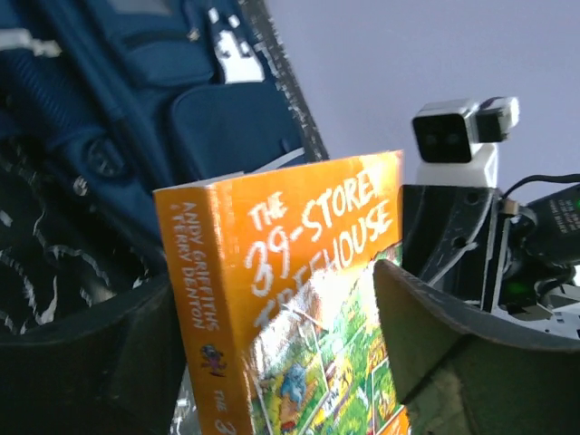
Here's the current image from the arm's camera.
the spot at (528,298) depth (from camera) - 31.3 cm
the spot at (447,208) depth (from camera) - 24.6 cm
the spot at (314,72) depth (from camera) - 84.2 cm
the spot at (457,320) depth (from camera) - 8.2 cm
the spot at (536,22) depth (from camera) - 64.5 cm
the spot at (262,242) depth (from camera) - 11.4 cm
